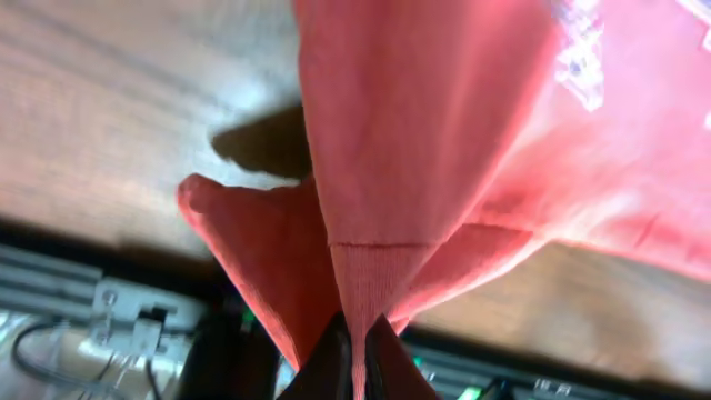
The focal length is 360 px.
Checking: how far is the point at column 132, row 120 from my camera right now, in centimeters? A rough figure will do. 21 cm.
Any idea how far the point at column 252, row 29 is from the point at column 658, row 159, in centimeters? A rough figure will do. 28 cm.
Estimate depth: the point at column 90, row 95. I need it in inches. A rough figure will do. 8 in.
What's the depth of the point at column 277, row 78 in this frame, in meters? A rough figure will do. 0.21 m.
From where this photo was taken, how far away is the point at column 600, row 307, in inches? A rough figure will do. 12 in.
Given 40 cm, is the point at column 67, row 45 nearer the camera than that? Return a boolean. True
